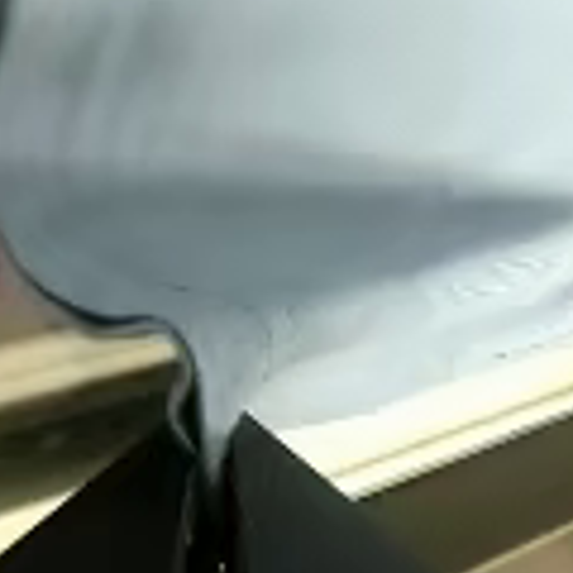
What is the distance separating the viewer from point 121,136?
205 millimetres

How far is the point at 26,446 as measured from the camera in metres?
0.24

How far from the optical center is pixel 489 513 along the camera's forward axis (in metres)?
0.37

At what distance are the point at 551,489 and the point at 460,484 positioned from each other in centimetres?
3.2

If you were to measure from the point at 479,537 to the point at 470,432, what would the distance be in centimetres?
3.4

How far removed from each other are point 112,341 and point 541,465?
0.647 ft

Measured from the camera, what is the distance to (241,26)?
0.677 feet

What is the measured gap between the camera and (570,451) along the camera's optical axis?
1.298 ft

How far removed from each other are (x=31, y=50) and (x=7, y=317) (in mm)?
57

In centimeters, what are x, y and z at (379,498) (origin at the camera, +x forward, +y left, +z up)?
(36.0, -2.8, -6.6)

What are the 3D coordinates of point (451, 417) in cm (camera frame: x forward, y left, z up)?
(36.0, -5.0, -4.0)

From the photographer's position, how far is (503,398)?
1.230ft

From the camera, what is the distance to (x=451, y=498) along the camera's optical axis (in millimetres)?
366

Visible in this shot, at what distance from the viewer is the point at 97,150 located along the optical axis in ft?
0.67

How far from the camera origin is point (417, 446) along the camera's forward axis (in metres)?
0.36

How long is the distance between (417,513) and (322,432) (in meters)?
0.06

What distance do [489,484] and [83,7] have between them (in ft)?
0.79

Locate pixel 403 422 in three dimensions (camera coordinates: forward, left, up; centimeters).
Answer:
(34.3, -3.4, -4.0)
